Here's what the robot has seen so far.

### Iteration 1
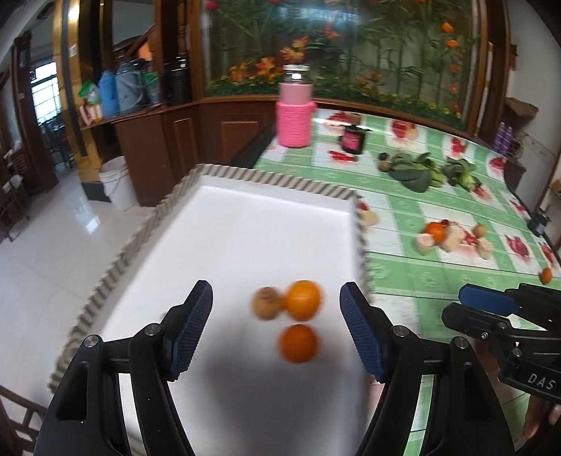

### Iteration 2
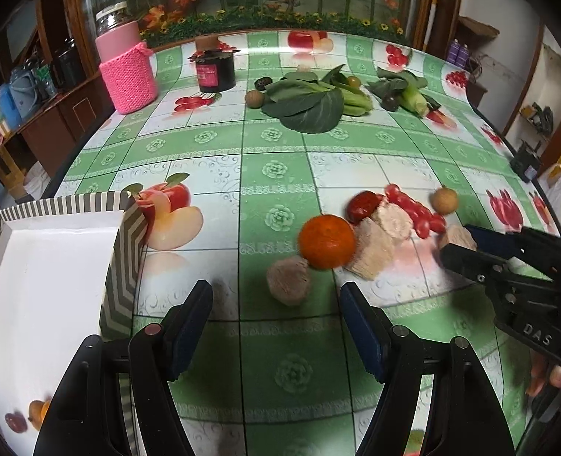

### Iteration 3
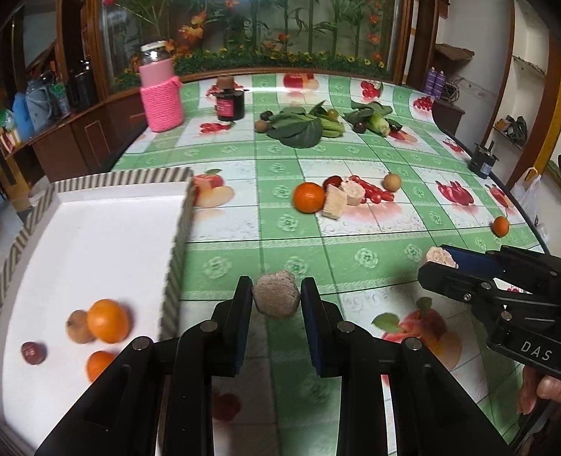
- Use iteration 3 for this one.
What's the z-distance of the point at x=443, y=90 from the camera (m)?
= 1.041
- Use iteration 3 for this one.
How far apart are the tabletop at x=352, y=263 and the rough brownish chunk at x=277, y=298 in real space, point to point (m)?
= 0.110
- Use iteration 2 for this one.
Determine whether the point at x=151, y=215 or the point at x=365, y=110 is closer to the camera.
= point at x=151, y=215
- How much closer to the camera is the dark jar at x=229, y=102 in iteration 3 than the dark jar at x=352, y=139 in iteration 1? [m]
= 0.083
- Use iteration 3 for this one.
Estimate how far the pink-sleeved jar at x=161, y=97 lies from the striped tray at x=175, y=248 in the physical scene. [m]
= 0.341
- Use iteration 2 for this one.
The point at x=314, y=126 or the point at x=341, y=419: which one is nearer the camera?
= point at x=341, y=419
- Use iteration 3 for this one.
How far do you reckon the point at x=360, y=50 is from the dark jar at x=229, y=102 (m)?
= 1.248
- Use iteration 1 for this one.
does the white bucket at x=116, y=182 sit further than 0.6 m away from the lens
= Yes
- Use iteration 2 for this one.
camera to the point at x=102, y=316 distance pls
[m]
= 0.081
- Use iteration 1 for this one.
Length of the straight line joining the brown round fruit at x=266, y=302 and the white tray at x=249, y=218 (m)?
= 0.132
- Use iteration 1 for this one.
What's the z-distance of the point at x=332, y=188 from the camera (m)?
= 0.295
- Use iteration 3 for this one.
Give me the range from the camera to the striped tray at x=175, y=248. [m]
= 0.161
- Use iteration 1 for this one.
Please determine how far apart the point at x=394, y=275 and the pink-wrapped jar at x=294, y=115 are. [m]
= 0.369
